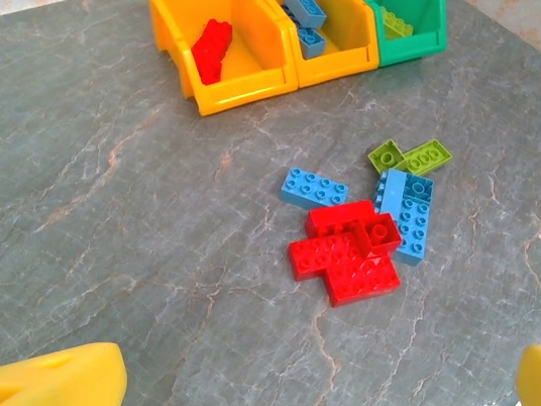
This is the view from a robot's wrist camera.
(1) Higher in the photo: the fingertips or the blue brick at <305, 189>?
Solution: the blue brick at <305, 189>
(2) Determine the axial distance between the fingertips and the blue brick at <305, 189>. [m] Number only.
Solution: 0.302
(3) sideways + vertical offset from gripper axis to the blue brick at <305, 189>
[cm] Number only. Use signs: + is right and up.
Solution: [-1.6, -7.9]
